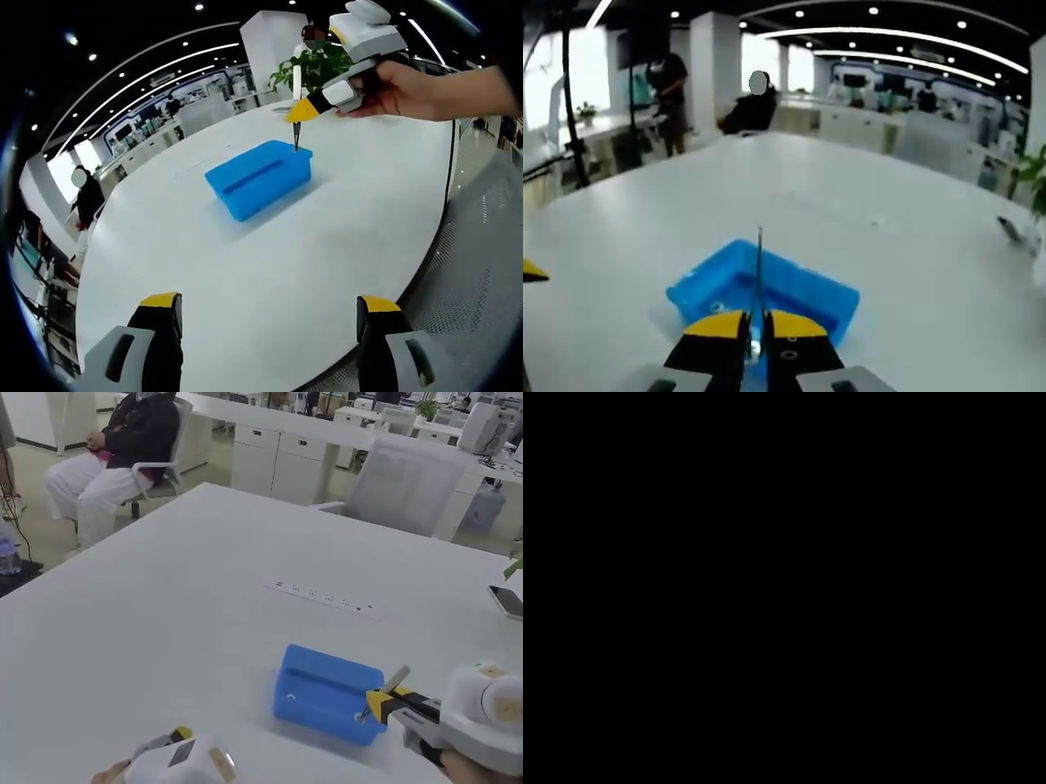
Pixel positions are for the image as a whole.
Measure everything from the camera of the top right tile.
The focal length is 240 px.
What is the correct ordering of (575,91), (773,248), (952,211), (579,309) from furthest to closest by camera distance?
1. (575,91)
2. (952,211)
3. (773,248)
4. (579,309)

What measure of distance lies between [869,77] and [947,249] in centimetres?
536.4

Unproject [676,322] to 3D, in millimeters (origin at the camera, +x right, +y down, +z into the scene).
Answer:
(-121, 149, 227)

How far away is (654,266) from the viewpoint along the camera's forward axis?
30.3cm

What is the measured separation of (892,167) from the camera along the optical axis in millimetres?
784

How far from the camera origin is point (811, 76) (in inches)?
206.49

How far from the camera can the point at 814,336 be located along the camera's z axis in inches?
3.17

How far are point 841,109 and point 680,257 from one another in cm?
261.6

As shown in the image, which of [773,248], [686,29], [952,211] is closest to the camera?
[773,248]

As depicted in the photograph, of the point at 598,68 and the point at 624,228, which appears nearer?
the point at 624,228

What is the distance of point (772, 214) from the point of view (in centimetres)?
46.6

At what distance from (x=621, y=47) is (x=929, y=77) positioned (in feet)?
18.059

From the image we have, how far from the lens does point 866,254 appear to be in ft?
1.212

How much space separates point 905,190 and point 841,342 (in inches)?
20.19

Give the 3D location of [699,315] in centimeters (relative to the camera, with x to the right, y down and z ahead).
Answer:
(-7.6, 11.3, 19.3)

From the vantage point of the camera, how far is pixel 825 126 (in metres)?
2.721

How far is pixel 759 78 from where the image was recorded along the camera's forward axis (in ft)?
5.882

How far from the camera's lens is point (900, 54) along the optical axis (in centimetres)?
413.9

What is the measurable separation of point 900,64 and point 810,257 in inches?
222.03

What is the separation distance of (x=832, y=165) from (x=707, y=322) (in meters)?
0.722

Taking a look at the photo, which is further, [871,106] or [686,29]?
[871,106]

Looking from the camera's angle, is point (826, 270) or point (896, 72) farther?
point (896, 72)

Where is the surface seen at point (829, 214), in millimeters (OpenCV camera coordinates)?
(91, 37, 480)
